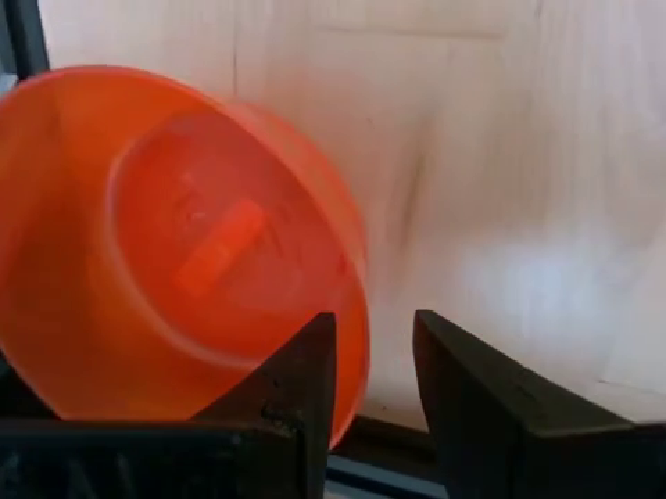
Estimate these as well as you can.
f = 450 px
Compared to the point at x=428, y=322, how much farther from the lens is the point at x=290, y=326? Answer in a sentence.
Compared with the point at x=428, y=322, the point at x=290, y=326 is farther from the lens by 57 millimeters.
Say the depth of the orange bowl @ x=163, y=250. Answer in a sentence.
The range from the camera to the orange bowl @ x=163, y=250 is 154 millimeters.
The point at x=264, y=290 to the point at x=448, y=398, how far? Answer in a sentence.
In the real scene, the point at x=264, y=290 and the point at x=448, y=398 are separated by 85 millimeters, point to point.
If I'm looking through this camera, how far away is the point at x=264, y=290? Answer in a sentence.
Along the camera's viewing axis, the point at x=264, y=290 is 152 millimeters out.
Find the distance between the orange bowl @ x=163, y=250 and the point at x=428, y=322. Answer in a sentence.
The distance from the orange bowl @ x=163, y=250 to the point at x=428, y=322 is 99 millimeters.
Tell me the distance from the viewpoint to the point at x=448, y=398. Answer in a sentence.
In camera coordinates, the point at x=448, y=398 has a depth of 81 millimeters.
